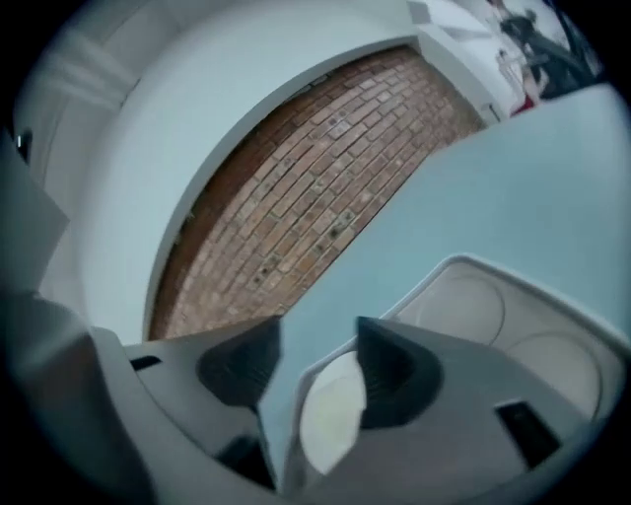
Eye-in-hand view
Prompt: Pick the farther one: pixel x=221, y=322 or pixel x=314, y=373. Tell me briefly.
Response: Pixel x=221, y=322 is further away.

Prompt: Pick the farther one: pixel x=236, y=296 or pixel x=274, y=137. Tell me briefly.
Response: Pixel x=236, y=296 is further away.

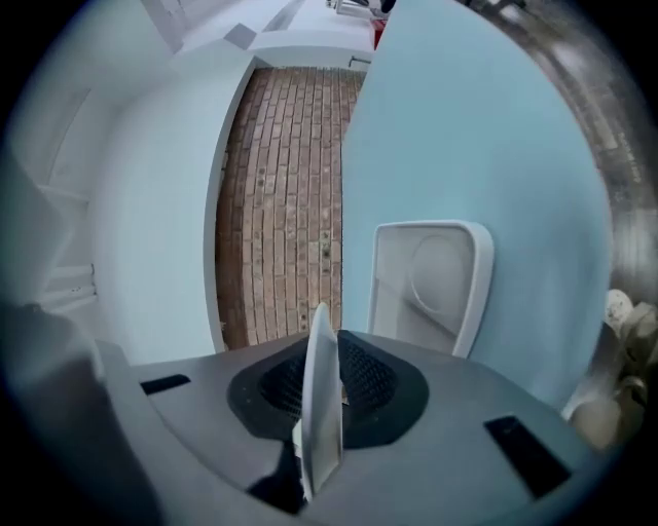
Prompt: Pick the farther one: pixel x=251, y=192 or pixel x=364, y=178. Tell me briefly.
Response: Pixel x=251, y=192 is further away.

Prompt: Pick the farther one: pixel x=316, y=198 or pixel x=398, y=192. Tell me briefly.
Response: Pixel x=316, y=198 is further away.

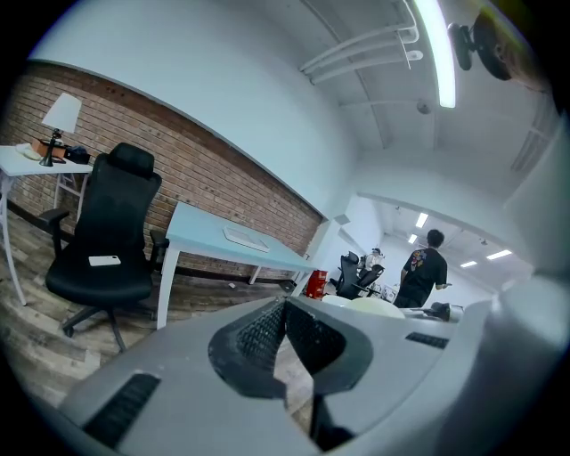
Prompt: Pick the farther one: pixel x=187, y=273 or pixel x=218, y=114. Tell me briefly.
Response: Pixel x=187, y=273 is further away.

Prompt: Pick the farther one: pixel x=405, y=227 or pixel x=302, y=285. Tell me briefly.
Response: Pixel x=405, y=227 is further away.

